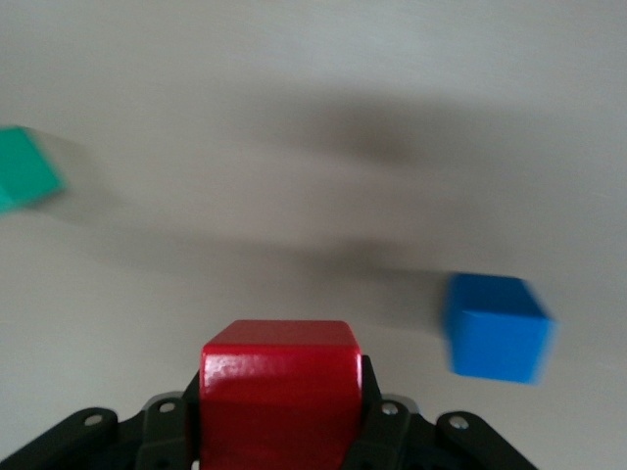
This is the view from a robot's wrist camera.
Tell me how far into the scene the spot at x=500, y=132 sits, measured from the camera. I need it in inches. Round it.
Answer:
Roughly 9 inches
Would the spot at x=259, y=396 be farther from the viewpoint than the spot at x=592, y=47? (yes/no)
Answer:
No
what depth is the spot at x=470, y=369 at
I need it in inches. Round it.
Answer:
Roughly 9 inches
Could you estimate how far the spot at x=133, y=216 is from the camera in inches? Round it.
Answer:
Roughly 11 inches
